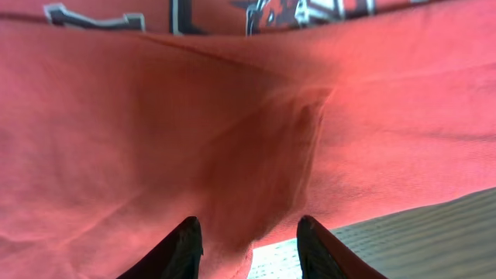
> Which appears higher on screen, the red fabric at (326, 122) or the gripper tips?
In the camera image, the red fabric at (326, 122) appears higher than the gripper tips.
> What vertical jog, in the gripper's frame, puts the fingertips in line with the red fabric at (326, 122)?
The TCP, moving up or down in gripper coordinates to center on the red fabric at (326, 122), needs to go 22 mm up.
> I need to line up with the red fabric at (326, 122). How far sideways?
Roughly 41 mm to the right for the red fabric at (326, 122).
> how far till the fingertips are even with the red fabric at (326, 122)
The red fabric at (326, 122): 52 mm.
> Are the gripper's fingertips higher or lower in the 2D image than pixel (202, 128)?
The gripper's fingertips are lower in the 2D image.
